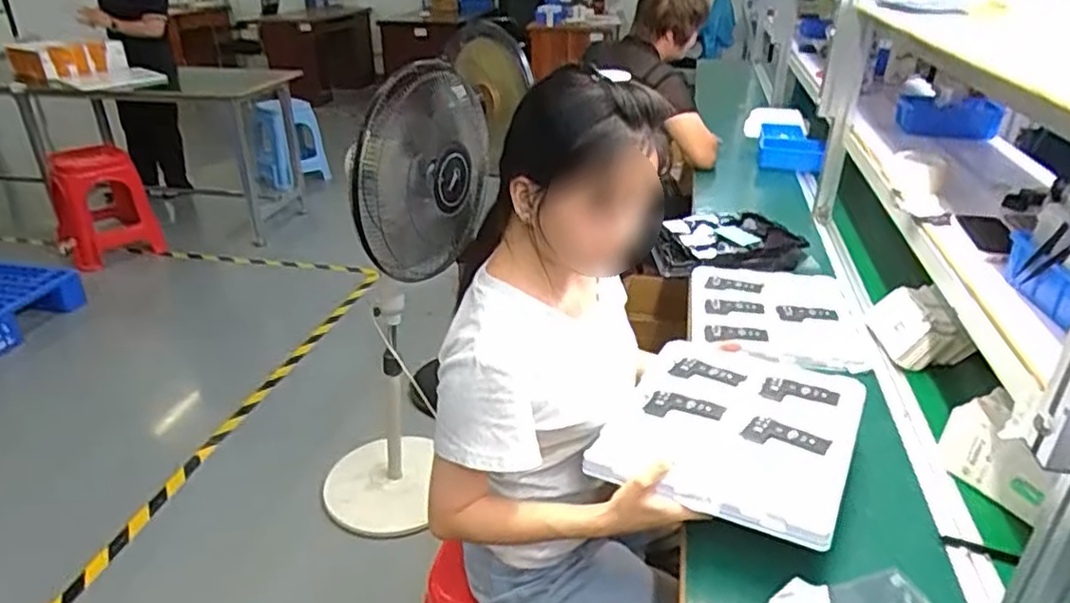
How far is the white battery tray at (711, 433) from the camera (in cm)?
89.2
